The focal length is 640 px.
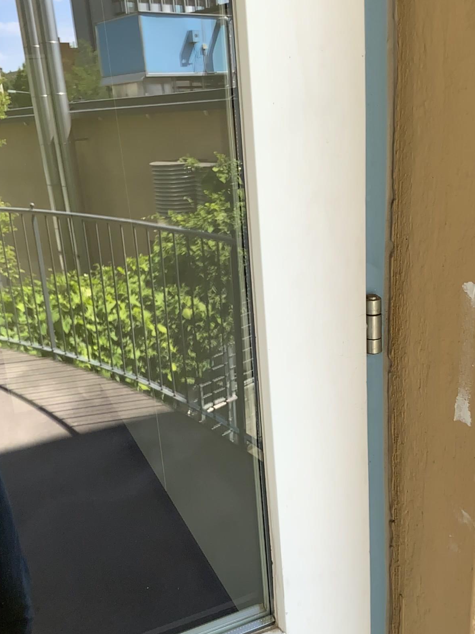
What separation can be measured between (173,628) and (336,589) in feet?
0.78

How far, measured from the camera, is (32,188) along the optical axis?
324cm

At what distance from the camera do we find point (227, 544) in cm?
208

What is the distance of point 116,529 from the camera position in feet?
8.30

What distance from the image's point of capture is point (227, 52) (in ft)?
2.12

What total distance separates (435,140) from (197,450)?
5.31 ft

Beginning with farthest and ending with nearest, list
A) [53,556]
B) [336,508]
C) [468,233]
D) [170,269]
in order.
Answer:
[53,556]
[170,269]
[336,508]
[468,233]

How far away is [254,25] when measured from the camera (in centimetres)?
59

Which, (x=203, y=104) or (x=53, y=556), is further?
(x=53, y=556)

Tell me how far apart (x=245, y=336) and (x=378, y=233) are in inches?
7.5

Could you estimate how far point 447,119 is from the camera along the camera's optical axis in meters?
0.61

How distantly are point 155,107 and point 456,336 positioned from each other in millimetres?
1384

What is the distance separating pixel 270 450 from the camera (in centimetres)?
73

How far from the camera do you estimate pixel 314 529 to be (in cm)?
78

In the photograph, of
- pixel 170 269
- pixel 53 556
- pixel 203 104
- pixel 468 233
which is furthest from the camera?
pixel 53 556

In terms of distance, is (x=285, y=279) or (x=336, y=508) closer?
(x=285, y=279)

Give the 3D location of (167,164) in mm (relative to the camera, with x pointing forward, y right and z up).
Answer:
(1846, -199, 435)

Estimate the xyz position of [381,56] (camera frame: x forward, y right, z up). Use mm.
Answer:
(676, 151, 273)

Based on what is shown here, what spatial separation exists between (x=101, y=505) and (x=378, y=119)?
2.35 metres

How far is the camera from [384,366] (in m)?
0.78

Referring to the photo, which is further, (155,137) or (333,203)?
(155,137)

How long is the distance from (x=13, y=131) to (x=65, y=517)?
1.84 metres

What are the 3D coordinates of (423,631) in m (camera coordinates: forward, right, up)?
(0.81, 0.24, -0.40)
